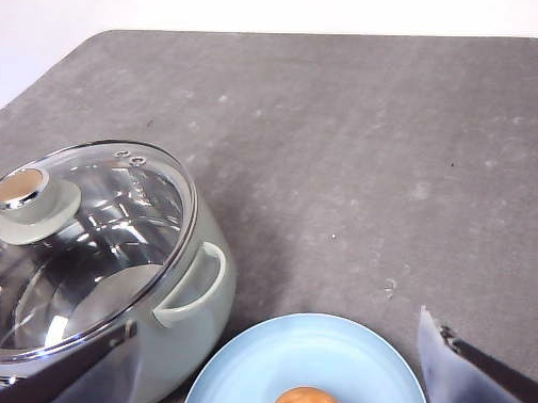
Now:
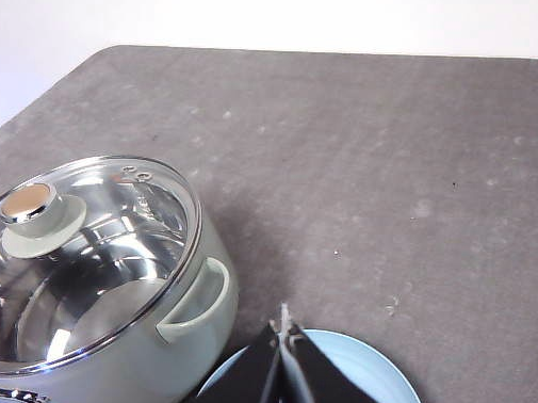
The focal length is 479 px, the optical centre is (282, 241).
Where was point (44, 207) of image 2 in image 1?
[37, 193]
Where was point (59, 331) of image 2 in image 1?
[56, 317]
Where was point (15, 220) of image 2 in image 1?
[8, 206]
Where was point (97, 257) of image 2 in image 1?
[93, 244]
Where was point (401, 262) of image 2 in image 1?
[399, 245]
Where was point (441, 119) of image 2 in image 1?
[439, 100]
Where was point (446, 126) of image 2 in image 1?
[445, 107]
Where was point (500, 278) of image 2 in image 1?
[499, 259]
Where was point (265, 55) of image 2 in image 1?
[261, 38]
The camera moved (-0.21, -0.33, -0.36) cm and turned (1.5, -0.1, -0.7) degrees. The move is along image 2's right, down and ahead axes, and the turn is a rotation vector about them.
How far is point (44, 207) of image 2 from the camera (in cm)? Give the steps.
Same point in image 1: (37, 193)
Lens distortion: small
Without the rotation = (37, 193) rotated by (-1.5, 0.1, 0.7) degrees = (39, 203)
Disparity in x = 39 - 44 = -5 px, too small to triangulate
Depth: about 38.7 cm
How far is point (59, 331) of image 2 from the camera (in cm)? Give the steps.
Same point in image 1: (56, 317)
Lens distortion: small
Without the rotation = (56, 317) rotated by (-1.5, 0.1, 0.7) degrees = (55, 327)
Disparity in x = 55 - 59 = -4 px, too small to triangulate
Depth: about 50.0 cm
